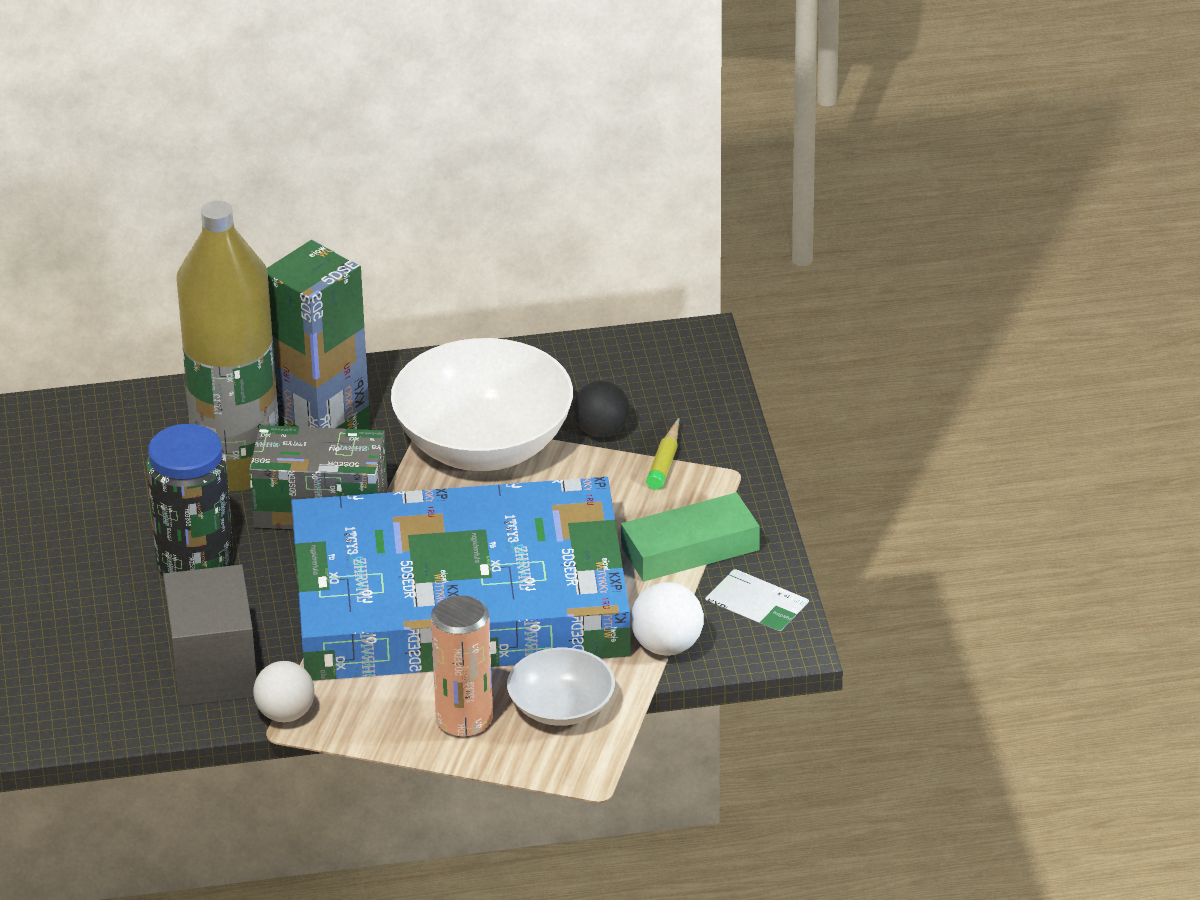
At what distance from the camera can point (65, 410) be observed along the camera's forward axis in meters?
4.697

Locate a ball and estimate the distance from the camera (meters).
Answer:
[601,408], 4.609 meters

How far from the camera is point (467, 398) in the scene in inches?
184.13

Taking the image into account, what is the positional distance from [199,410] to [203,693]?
1.098ft

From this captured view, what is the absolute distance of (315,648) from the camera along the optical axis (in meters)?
4.343

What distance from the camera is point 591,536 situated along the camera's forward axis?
14.570 feet

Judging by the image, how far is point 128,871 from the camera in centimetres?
532.2

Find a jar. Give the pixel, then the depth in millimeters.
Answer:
(189,499), 4410 millimeters

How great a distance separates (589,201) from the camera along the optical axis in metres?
4.838

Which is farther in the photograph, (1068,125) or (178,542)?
(1068,125)

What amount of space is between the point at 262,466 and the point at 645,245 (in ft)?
1.918

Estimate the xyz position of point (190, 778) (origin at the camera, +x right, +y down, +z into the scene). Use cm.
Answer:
(-46.2, 37.1, 524.8)

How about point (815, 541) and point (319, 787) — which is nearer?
point (319, 787)

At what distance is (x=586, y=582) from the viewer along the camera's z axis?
14.398ft

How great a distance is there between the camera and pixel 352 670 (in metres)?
4.365

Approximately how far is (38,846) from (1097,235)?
1832 millimetres

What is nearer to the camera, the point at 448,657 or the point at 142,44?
the point at 448,657

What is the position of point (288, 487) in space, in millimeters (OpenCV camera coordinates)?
(-302, 36, 4508)

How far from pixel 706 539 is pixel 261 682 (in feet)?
1.541
